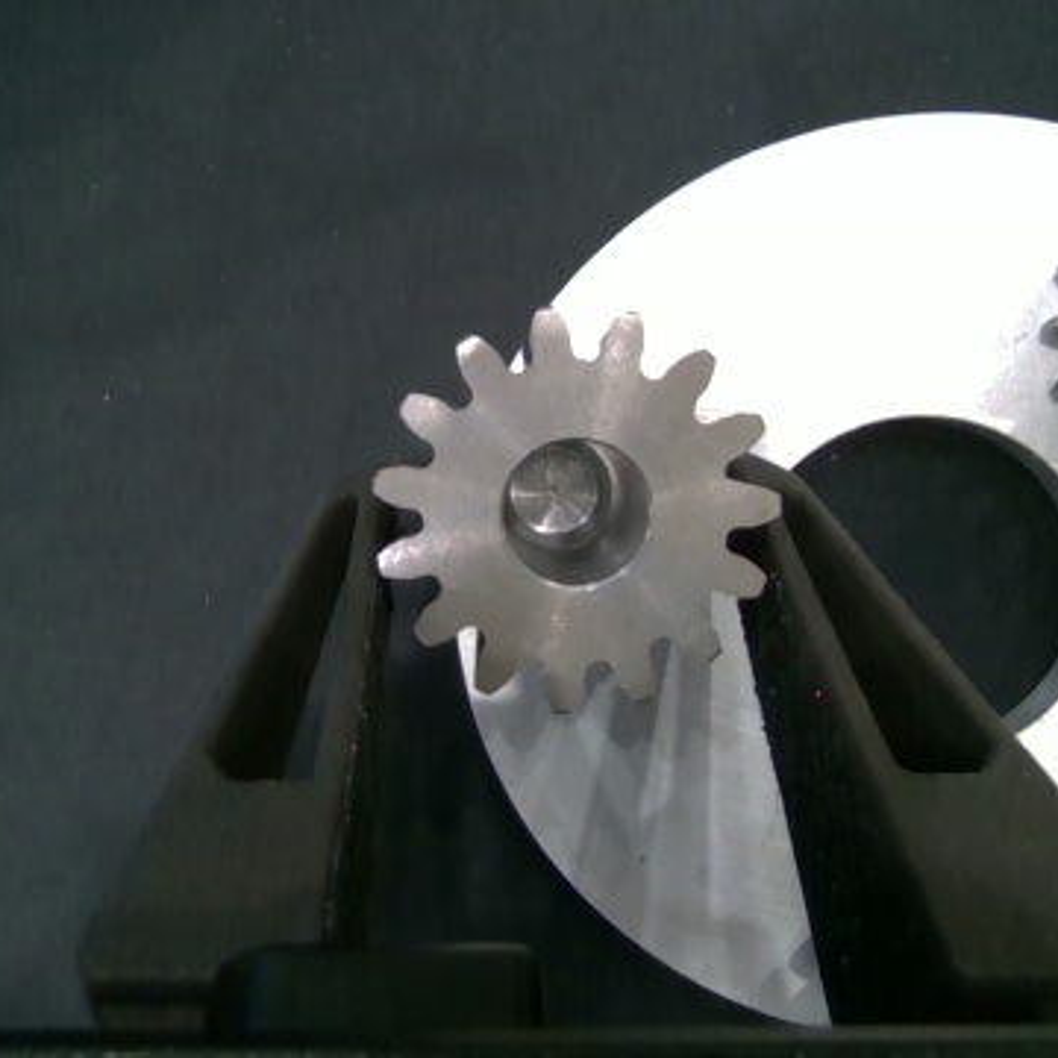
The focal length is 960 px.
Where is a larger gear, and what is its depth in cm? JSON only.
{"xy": [577, 501], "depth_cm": 10.7}
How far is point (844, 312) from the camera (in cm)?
13.6
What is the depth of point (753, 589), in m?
0.100
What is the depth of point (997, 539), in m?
0.142
